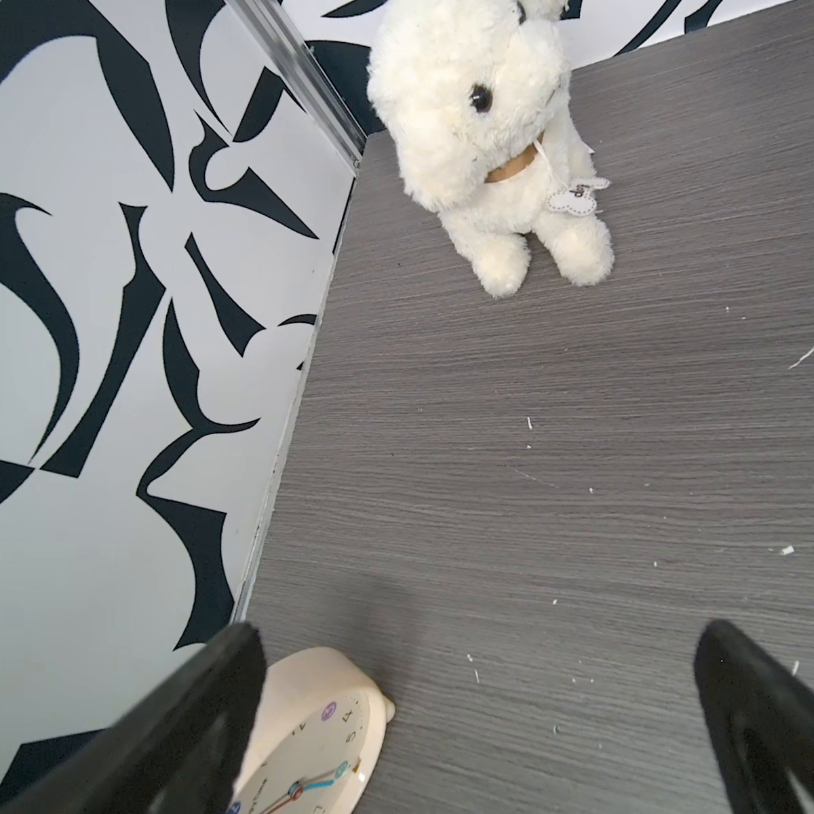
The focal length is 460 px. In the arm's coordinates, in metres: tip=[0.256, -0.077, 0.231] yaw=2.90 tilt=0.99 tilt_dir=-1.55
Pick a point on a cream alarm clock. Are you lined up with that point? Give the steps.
Cream alarm clock: pixel (315, 732)
Going straight down, the gripper lands at: (602, 643)
Gap right in the image ≈ -0.153 m
Gap up in the image ≈ -0.042 m
Image right, in the arm's axes = (cos(yaw), sin(yaw)) = (cos(2.90), sin(2.90)) = (-0.971, 0.239)
Image up, in the arm's axes = (-sin(yaw), cos(yaw)) = (-0.239, -0.971)
Move = gap right × image right + gap up × image up = -0.153 × (-0.971, 0.239) + (-0.042) × (-0.239, -0.971) = (0.159, 0.004) m
Goal = tip + move = (0.256, -0.077) + (0.159, 0.004) = (0.415, -0.073) m
Distance to move = √(0.159² + 0.004²) = 0.159 m
Lined up (within 0.02 m)? 0.159 ≥ 0.02, so no
